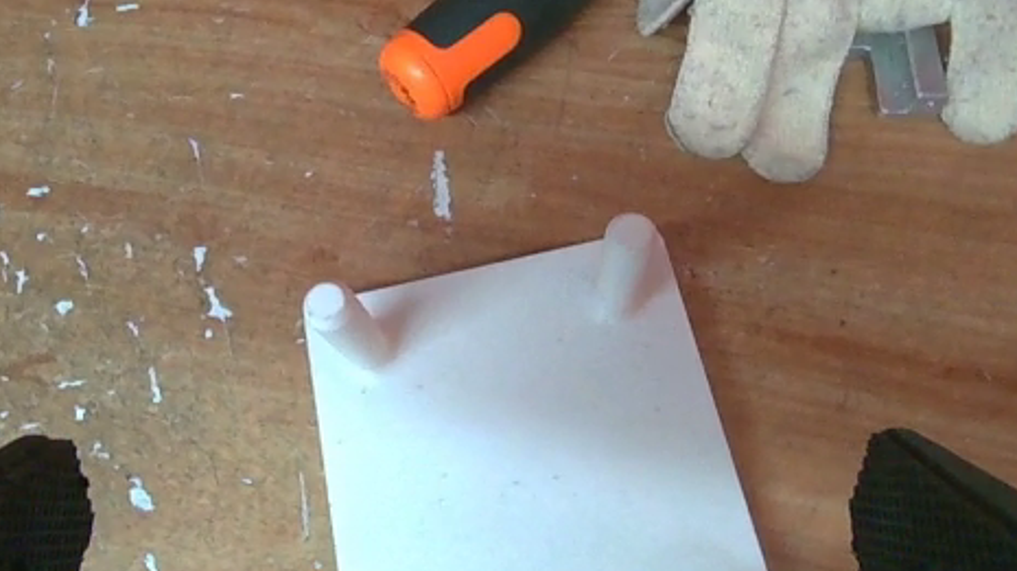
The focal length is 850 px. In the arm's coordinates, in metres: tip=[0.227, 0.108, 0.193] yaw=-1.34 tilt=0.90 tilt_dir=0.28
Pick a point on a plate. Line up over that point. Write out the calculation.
Plate: pixel (534, 491)
Spot straight below the gripper: (516, 531)
Offset right in the image ~ 0.006 m
Offset up in the image ~ 0.011 m
Image right, in the arm's axes = (cos(yaw), sin(yaw)) = (cos(-1.34), sin(-1.34)) = (0.229, -0.973)
Image up, in the arm's axes = (-sin(yaw), cos(yaw)) = (0.973, 0.229)
Move = offset right * image right + offset up * image up = 0.006 * (0.229, -0.973) + 0.011 * (0.973, 0.229) = (0.012, -0.003) m
New position = tip + move = (0.227, 0.108) + (0.012, -0.003) = (0.239, 0.105) m
Distance to move = sqrt(0.012**2 + (-0.003)**2) = 0.012 m
Already lined up (within 0.02 m)? 0.012 < 0.02, so yes
